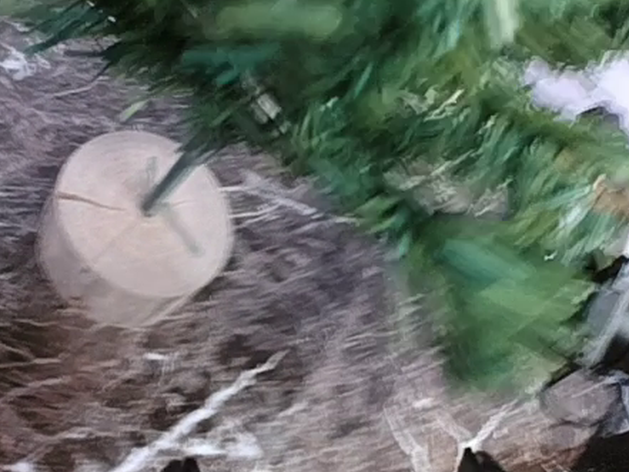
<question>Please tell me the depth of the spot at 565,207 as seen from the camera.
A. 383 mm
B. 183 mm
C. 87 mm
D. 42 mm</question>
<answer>C</answer>
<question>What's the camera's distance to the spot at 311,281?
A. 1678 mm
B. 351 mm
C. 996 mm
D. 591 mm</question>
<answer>B</answer>
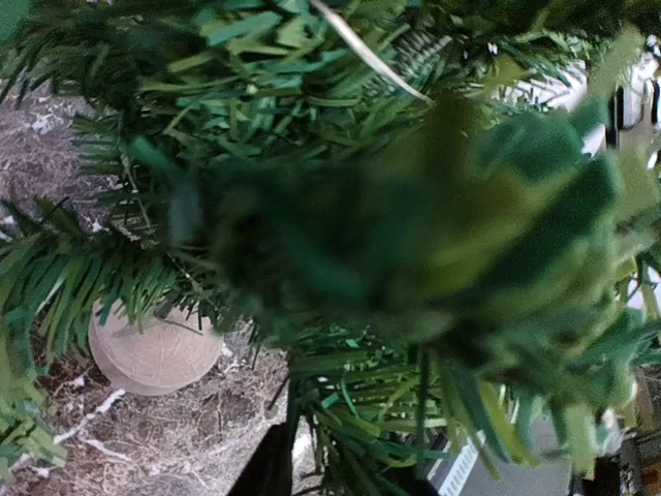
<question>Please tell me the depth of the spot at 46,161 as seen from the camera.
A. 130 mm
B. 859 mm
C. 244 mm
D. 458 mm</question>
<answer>C</answer>
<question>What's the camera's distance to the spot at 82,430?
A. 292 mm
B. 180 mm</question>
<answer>B</answer>
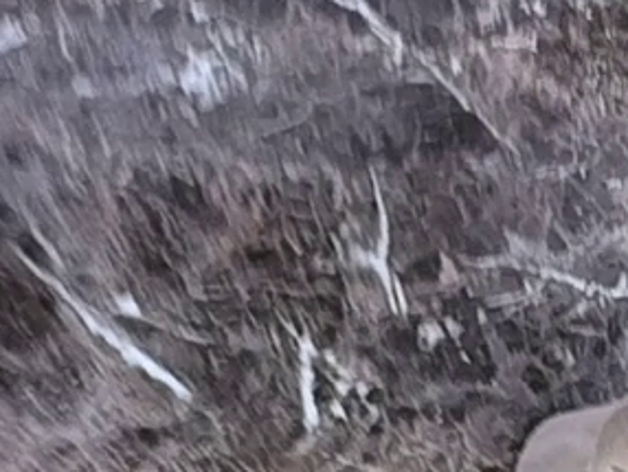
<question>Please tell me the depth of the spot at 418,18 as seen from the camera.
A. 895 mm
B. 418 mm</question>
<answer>B</answer>
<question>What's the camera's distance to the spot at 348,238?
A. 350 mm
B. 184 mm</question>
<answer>A</answer>
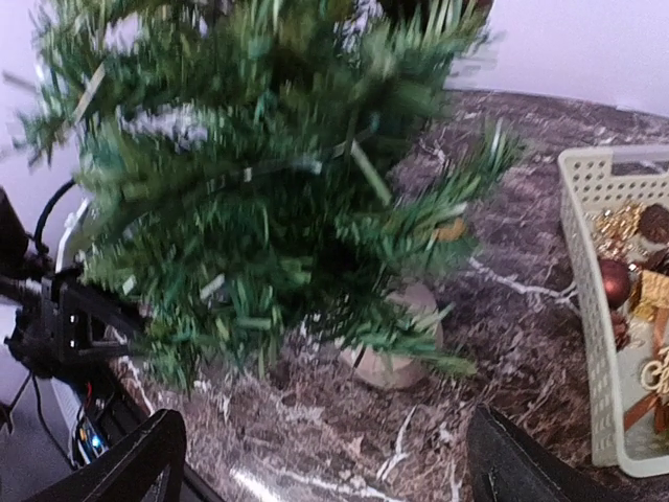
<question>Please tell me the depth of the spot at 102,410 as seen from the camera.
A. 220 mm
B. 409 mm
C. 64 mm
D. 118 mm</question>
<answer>B</answer>
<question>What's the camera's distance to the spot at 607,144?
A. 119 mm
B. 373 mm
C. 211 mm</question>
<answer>B</answer>
